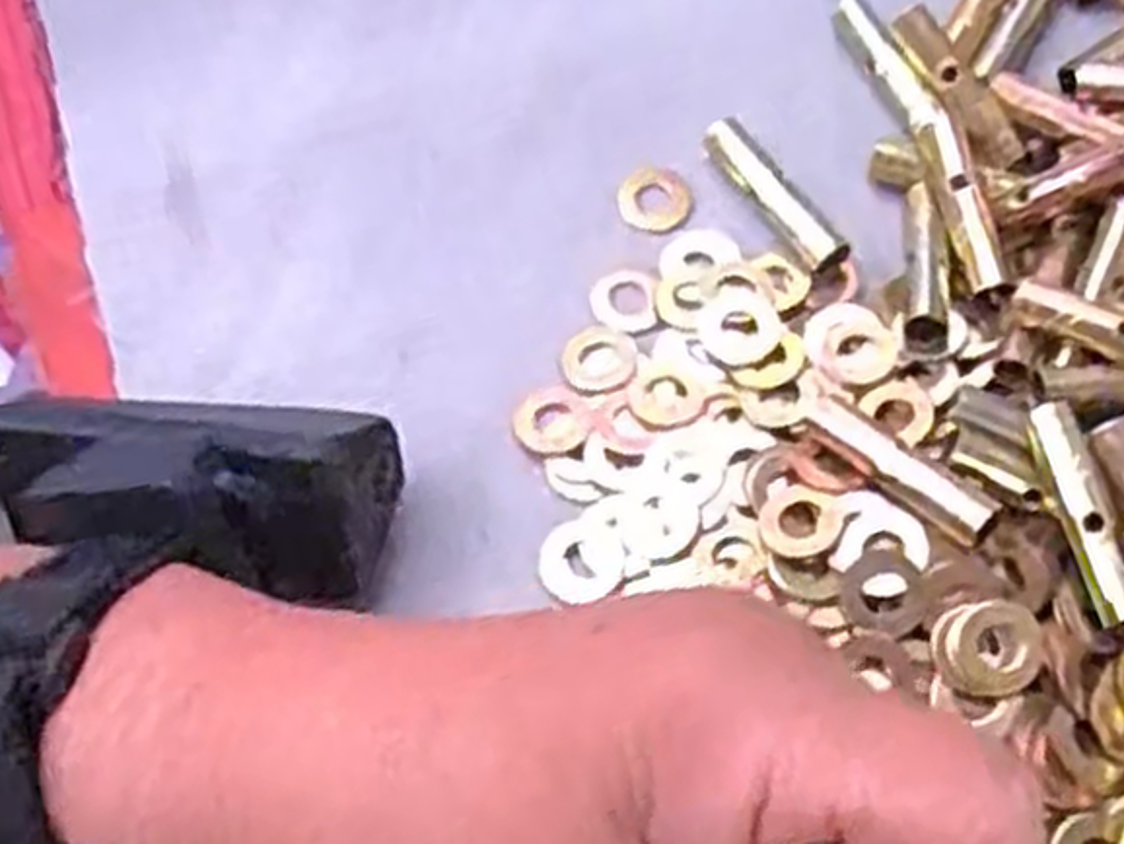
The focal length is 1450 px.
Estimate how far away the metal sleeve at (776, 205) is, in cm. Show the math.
Endpoints: (710, 125), (837, 265)
Real size ≈ 4.2 cm
Size in pixels = √((837 - 710)² + (265 - 125)²) = 189 px
Distance from the camera = focal length × real size / size in pixels = 1450 × 4.2 / 189 = 32.2 cm
